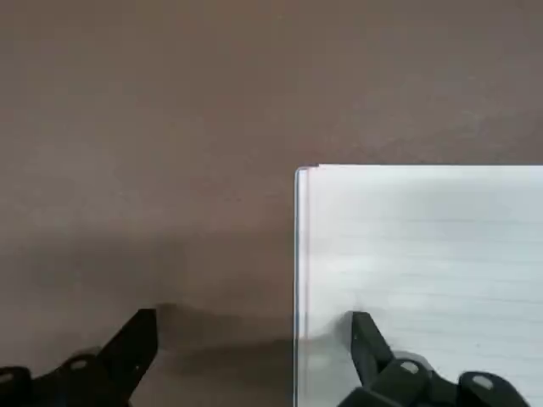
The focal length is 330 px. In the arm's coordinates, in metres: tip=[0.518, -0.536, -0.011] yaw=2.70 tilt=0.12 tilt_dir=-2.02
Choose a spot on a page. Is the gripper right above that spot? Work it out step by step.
Page: pixel (424, 254)
Going straight down, the gripper lands at: (255, 314)
Error right in the picture ≈ 0.076 m
Error up in the picture ≈ 0.029 m
Picture right, in the arm's axes = (cos(yaw), sin(yaw)) = (cos(2.70), sin(2.70)) = (-0.904, 0.427)
Picture up, in the arm's axes = (-sin(yaw), cos(yaw)) = (-0.427, -0.904)
Move = error right × picture right + error up × picture up = 0.076 × (-0.904, 0.427) + 0.029 × (-0.427, -0.904) = (-0.081, 0.006) m
New position = tip + move = (0.518, -0.536) + (-0.081, 0.006) = (0.437, -0.530) m
Distance to move = √((-0.081)² + 0.006²) = 0.081 m
Lined up (within 0.02 m)? 0.081 ≥ 0.02, so no
